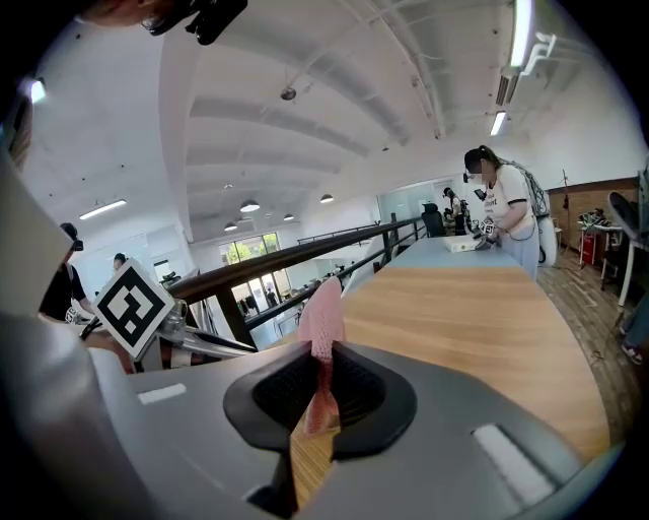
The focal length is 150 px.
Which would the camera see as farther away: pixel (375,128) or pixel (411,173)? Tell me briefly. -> Farther: pixel (411,173)
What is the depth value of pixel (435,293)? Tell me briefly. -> 0.52 m.
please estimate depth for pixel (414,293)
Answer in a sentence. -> It's about 0.57 m away.
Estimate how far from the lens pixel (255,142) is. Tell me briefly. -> Around 3.12 m.
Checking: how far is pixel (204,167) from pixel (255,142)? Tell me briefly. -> About 1.53 m.
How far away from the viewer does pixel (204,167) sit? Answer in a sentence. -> I'd say 3.08 m.
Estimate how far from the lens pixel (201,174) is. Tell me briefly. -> Around 3.32 m.
